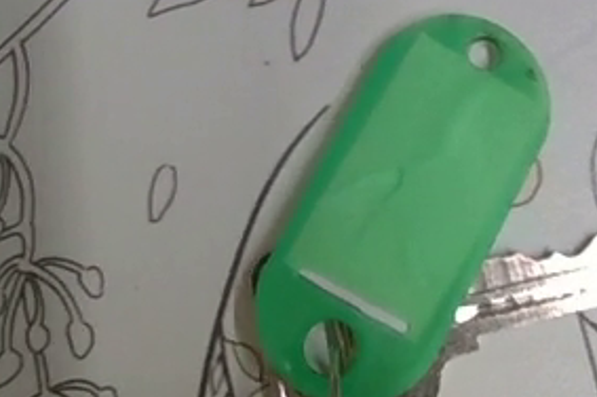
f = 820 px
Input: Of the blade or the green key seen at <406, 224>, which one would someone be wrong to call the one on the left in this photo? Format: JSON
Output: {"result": "the blade"}
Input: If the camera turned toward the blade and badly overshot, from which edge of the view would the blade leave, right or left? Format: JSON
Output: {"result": "left"}
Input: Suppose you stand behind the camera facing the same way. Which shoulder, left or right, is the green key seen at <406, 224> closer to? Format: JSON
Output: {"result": "right"}
